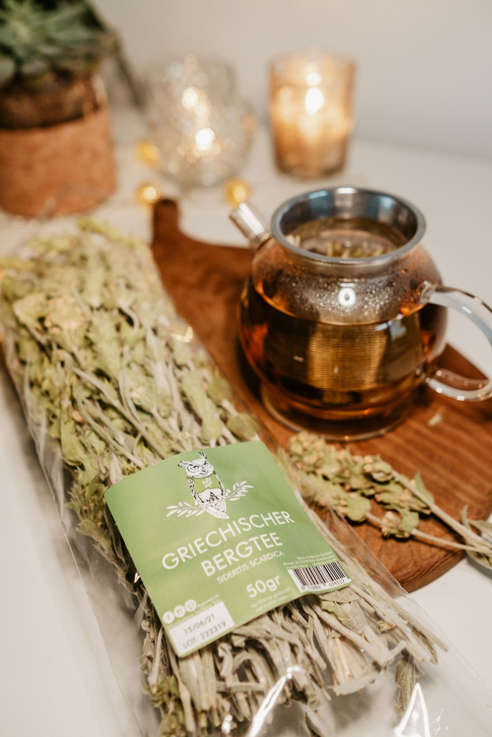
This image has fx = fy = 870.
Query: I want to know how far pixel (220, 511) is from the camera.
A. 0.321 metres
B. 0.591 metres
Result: A
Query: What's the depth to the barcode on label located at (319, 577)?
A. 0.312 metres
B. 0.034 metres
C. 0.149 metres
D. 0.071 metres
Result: A
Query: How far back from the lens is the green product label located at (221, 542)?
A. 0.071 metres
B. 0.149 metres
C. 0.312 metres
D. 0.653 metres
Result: C
